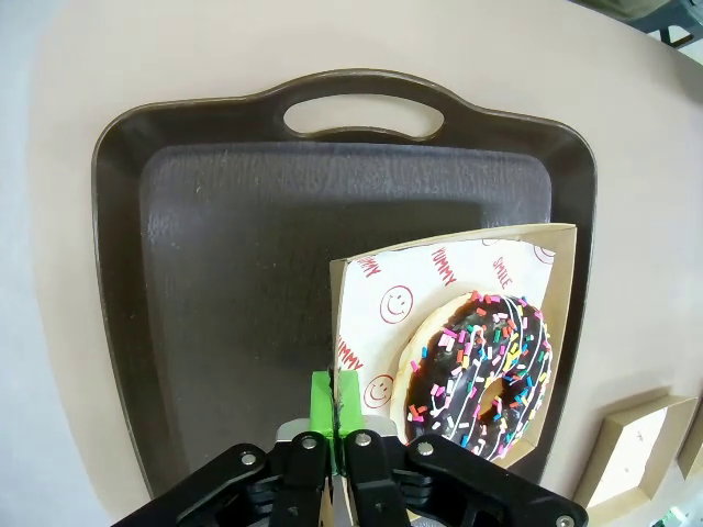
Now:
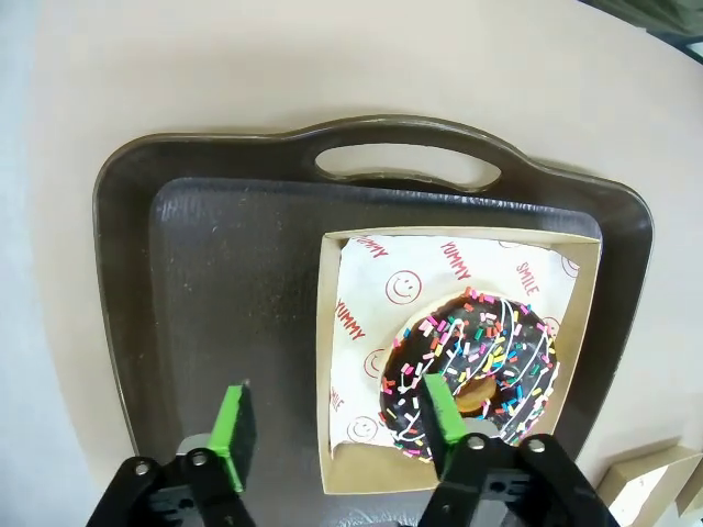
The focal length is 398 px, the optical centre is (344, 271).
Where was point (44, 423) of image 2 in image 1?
[32, 414]
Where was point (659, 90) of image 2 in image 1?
[585, 48]
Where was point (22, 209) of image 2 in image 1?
[17, 190]
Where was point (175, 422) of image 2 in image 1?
[163, 392]
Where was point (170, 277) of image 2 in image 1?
[157, 238]
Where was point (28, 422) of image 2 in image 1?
[16, 415]
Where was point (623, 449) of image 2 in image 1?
[615, 398]
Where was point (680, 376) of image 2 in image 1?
[658, 317]
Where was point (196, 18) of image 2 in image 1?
[177, 14]
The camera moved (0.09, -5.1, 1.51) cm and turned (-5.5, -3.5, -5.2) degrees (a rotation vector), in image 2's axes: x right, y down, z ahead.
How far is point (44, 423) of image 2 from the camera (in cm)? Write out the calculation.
Same point in image 1: (32, 414)
Lens distortion: too large to triangulate
Depth ~ 22.3 cm
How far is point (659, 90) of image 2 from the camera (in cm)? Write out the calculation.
Same point in image 1: (585, 48)
Lens distortion: too large to triangulate
Depth ~ 18.5 cm
